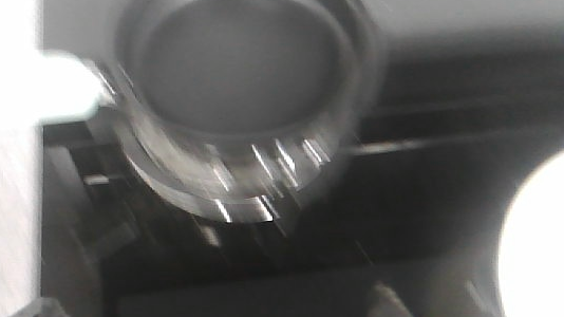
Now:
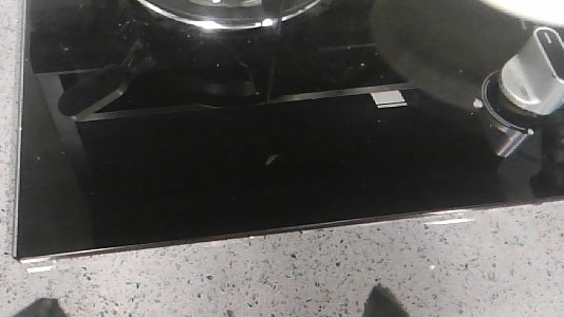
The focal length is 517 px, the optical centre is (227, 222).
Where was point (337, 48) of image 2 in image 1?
[342, 245]
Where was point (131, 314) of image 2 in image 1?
out of view
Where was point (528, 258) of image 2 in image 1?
out of view
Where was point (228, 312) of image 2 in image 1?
out of view
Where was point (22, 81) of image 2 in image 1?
[36, 280]
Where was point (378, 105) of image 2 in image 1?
hidden
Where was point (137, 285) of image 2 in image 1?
out of view
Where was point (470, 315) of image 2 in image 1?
out of view
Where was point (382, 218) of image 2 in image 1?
out of view
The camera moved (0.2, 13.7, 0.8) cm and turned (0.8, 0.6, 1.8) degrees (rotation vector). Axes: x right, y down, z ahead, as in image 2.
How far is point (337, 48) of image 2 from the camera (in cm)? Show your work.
In image 1: (342, 245)
Lens distortion: small
Corrected for the turn = (342, 245) rotated by (-0.8, -0.6, -1.8) degrees = (337, 249)
Disparity in y = 249 - 48 = 201 px
Pixels from centre = 249 - 222 = 27 px
Depth = (focal length * move down - pixels from centre * move ahead) / disparity = (517 * 13.7 - 27 * 0.8) / 201 = (7082.9 - 21.6) / 201 = 7061.3 / 201 = 35.1 cm
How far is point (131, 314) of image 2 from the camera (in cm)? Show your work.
In image 1: out of view, so can't triangulate
Depth: about 26.7 cm
